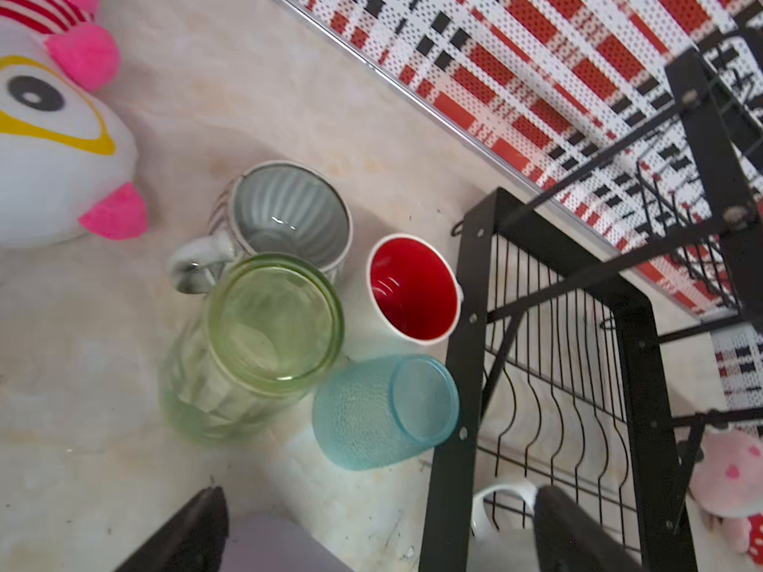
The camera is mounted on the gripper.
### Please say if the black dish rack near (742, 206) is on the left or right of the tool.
right

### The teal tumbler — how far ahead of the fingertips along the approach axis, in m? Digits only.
0.110

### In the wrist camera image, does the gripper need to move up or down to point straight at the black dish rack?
up

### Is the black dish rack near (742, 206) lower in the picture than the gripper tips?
no

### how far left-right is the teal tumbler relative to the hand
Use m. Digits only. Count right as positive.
0.005

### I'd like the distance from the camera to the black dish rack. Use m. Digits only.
0.192

